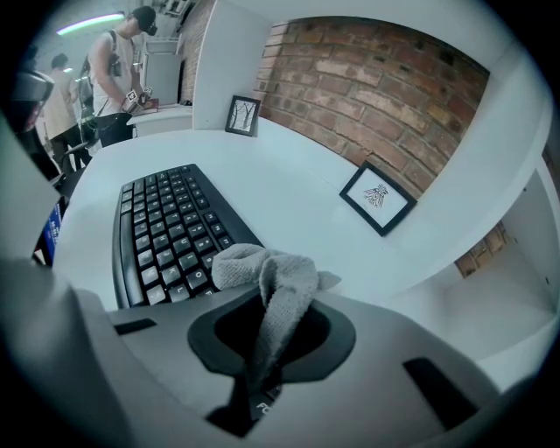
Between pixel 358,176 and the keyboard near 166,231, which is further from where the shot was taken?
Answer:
Pixel 358,176 is farther.
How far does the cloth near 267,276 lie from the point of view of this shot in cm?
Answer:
Maybe 8.5 centimetres.
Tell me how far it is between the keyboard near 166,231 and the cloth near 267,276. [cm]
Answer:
About 12.3 centimetres.
